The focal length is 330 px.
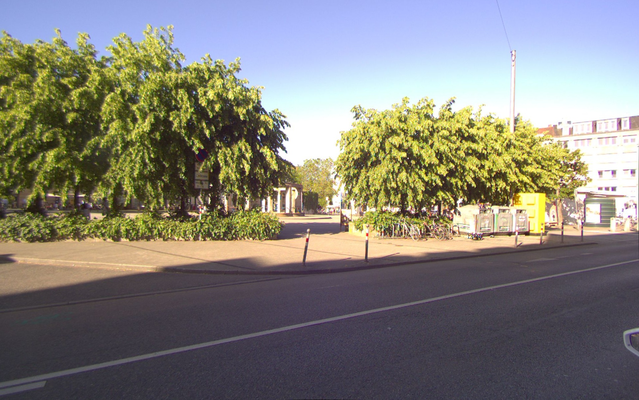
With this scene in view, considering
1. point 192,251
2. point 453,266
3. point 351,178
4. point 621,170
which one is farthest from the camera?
point 621,170

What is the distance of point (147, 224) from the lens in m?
12.8

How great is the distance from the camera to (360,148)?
15948mm

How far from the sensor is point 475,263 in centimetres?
922

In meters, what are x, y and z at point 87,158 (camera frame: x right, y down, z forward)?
(-8.70, -1.55, 12.14)

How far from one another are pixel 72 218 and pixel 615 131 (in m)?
85.4

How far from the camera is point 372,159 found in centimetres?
1760

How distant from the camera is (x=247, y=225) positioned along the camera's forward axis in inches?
547

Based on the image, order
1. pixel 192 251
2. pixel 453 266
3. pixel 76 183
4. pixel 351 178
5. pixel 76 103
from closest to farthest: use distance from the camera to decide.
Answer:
pixel 453 266 < pixel 192 251 < pixel 76 103 < pixel 76 183 < pixel 351 178

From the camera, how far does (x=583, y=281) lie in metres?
6.77

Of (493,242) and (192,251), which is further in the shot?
(493,242)

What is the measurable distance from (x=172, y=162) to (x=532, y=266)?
12400mm

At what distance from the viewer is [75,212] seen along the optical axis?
13.1 meters

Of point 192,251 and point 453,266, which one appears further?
point 192,251

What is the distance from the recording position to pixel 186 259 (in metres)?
8.82

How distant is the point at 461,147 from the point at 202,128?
13.0 metres

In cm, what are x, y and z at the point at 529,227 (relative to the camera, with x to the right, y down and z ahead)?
(1243, 146, 1967)

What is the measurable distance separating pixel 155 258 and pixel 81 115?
275 inches

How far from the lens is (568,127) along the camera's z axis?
7087 cm

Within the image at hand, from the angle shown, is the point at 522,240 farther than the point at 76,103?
Yes

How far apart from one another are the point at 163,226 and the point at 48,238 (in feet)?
13.0

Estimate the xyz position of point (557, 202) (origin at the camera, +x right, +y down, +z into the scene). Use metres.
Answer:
(26.48, 0.04, 36.87)

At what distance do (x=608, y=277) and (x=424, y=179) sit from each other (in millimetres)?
10451
